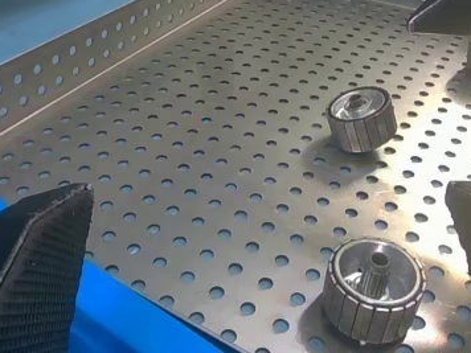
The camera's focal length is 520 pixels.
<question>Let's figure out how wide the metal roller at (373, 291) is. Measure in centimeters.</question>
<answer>It's about 3.4 cm across.</answer>
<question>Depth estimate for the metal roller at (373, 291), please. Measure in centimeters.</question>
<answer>Somewhere near 19.2 cm.</answer>
